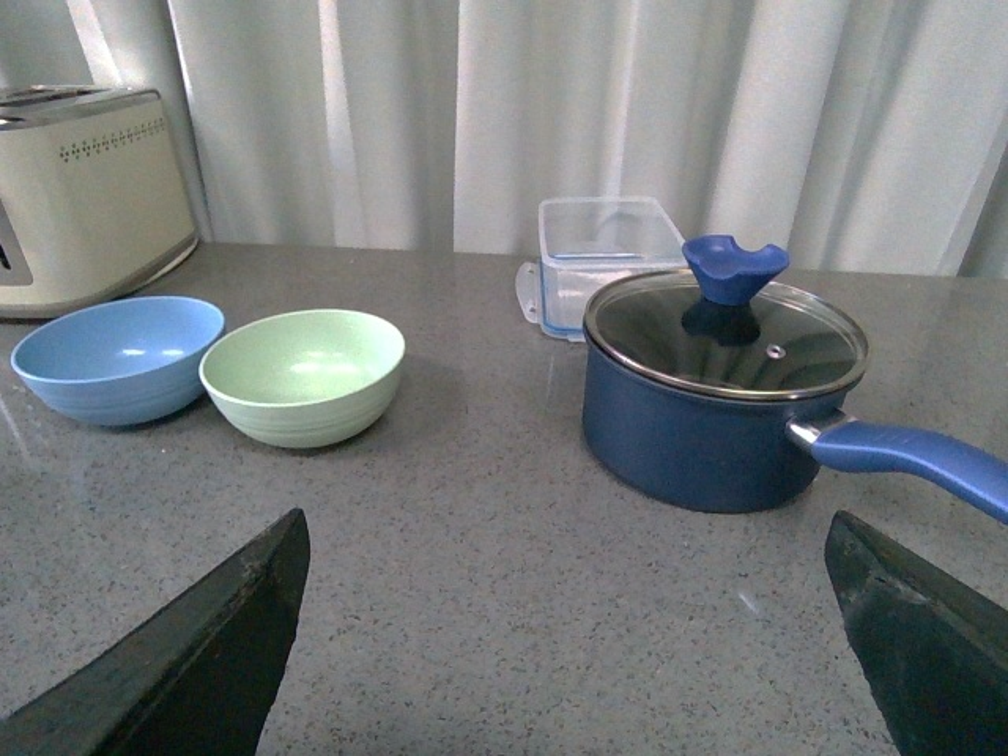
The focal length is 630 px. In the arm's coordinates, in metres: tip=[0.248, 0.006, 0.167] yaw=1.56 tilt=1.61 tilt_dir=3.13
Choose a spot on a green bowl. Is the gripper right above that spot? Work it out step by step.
Green bowl: pixel (303, 378)
Spot straight below the gripper: below the image
Offset right in the image ~ -0.167 m
Offset up in the image ~ 0.351 m
Image right, in the arm's axes = (cos(yaw), sin(yaw)) = (cos(1.56), sin(1.56)) = (0.011, 1.000)
Image up, in the arm's axes = (-sin(yaw), cos(yaw)) = (-1.000, 0.011)
Move = offset right * image right + offset up * image up = -0.167 * (0.011, 1.000) + 0.351 * (-1.000, 0.011) = (-0.353, -0.163) m
New position = tip + move = (0.248, 0.006) + (-0.353, -0.163) = (-0.105, -0.157) m
Length of the move = sqrt((-0.353)**2 + (-0.163)**2) = 0.389 m
Lined up (within 0.02 m)? 0.389 >= 0.02, so no
